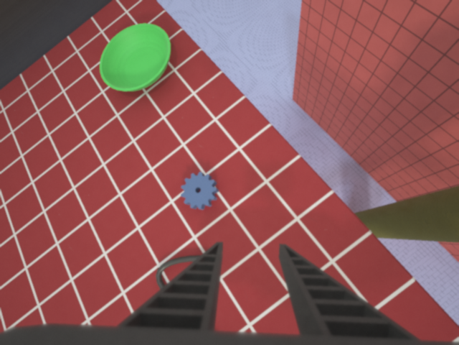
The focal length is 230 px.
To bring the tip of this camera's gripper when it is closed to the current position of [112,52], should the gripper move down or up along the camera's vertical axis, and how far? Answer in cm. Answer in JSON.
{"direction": "up", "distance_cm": 19.8}

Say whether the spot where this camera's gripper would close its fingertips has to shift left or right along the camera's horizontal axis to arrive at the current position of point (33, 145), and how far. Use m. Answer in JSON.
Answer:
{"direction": "left", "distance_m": 0.278}

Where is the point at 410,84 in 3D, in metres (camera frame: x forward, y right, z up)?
(0.500, 0.391, 0.191)

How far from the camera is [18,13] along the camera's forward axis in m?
0.361

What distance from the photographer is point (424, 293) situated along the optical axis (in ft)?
0.614

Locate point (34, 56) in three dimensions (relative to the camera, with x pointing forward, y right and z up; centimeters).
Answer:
(41.6, -34.9, 20.8)

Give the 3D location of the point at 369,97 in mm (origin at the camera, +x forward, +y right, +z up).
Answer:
(635, 382, 205)

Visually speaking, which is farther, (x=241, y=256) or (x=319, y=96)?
(x=319, y=96)

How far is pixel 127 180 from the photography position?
270 mm

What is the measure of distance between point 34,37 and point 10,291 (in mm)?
397

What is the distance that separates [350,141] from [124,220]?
856 millimetres

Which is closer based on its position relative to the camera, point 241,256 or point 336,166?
point 241,256

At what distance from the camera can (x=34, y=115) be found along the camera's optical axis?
1.074ft

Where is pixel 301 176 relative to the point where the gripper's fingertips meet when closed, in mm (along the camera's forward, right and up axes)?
(103, 60, 38)

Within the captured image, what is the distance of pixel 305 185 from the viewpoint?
8.95 inches

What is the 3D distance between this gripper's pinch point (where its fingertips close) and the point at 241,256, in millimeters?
104

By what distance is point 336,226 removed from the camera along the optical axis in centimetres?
21.2

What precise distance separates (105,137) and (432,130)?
26.31 inches

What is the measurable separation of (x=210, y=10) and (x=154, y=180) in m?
1.383

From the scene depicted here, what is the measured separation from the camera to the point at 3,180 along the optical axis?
31.0cm

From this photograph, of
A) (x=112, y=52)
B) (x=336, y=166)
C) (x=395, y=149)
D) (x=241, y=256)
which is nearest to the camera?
(x=241, y=256)

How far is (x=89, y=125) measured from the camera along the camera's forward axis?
30.3cm

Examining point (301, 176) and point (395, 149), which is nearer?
point (301, 176)

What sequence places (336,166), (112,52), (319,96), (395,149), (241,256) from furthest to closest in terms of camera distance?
1. (336,166)
2. (319,96)
3. (395,149)
4. (112,52)
5. (241,256)

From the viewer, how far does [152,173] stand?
266 millimetres

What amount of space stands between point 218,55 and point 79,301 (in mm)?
1224

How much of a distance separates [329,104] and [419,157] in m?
0.321
